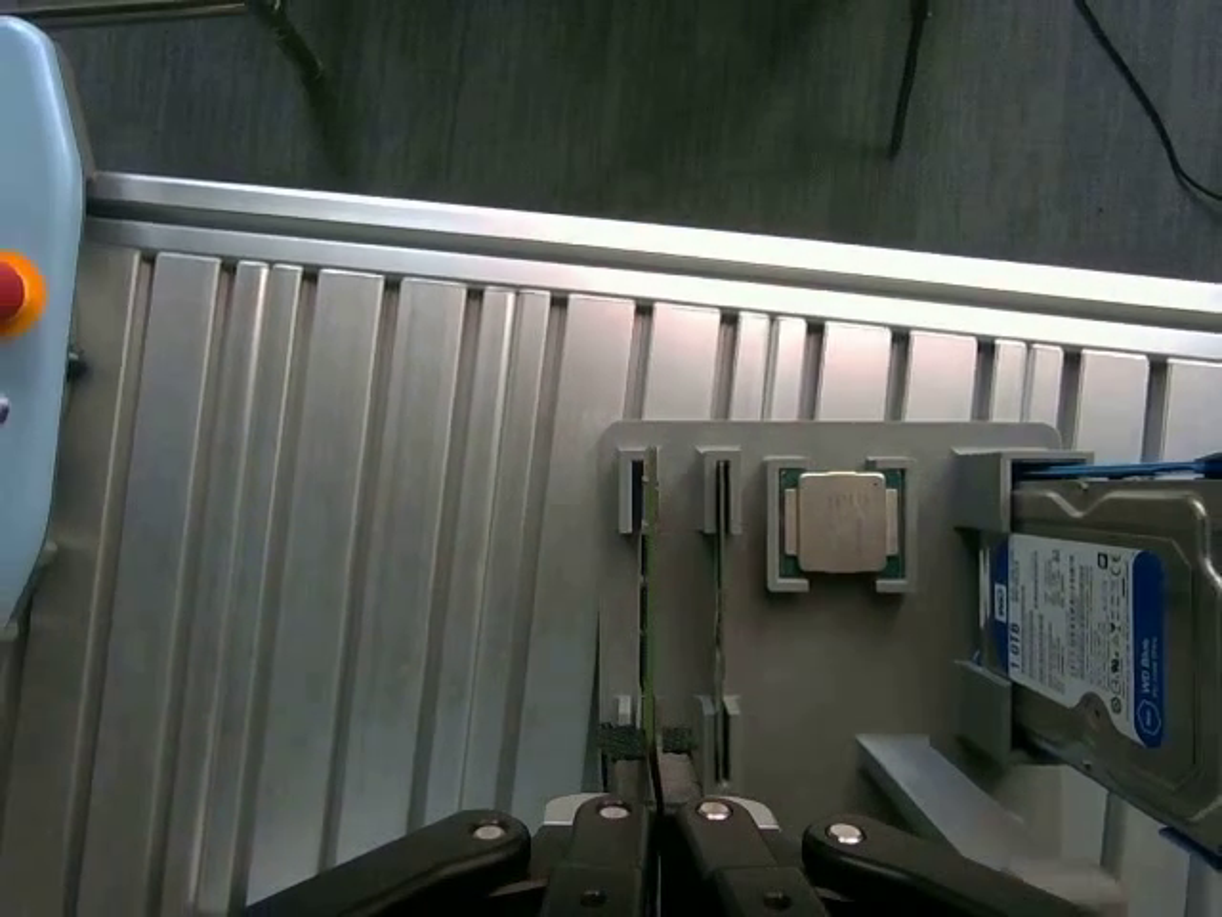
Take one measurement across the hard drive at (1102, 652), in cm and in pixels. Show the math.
Real span ≈ 10.0 cm
Edge pixels: (1102, 482), (1102, 784)
Span in the image = 784 − 482 = 302 px
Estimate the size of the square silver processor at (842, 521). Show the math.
Real span ≈ 4.3 cm
Edge pixels: (842, 472), (842, 572)
Span in the image = 572 − 472 = 100 px
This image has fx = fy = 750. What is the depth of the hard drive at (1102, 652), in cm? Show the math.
Depth = focal length × real span ÷ span in the image = 750 × 10.0 ÷ 302 = 24.8 cm
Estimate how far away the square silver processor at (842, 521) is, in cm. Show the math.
Depth = focal length × real span ÷ span in the image = 750 × 4.3 ÷ 100 = 32.2 cm
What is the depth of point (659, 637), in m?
0.338
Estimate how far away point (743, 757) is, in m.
0.336
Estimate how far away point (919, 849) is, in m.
0.097
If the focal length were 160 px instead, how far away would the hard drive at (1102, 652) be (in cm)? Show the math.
Depth = focal length × real span ÷ span in the image = 160 × 10.0 ÷ 302 = 5.3 cm
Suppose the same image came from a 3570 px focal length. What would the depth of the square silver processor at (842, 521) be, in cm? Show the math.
Depth = focal length × real span ÷ span in the image = 3570 × 4.3 ÷ 100 = 153.5 cm
